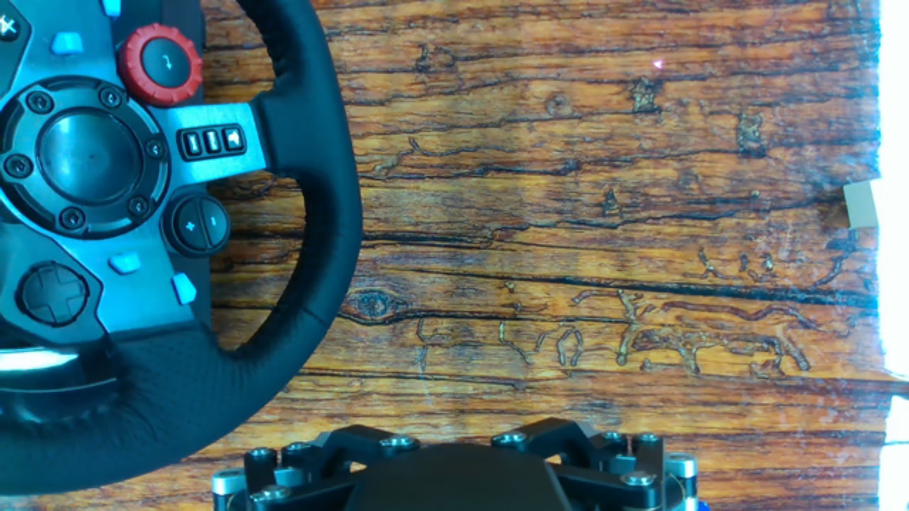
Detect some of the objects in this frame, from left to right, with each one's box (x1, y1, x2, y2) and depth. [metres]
1. black racing steering wheel: [0, 0, 362, 495], 0.289 m
2. small grey block: [844, 182, 879, 229], 0.435 m

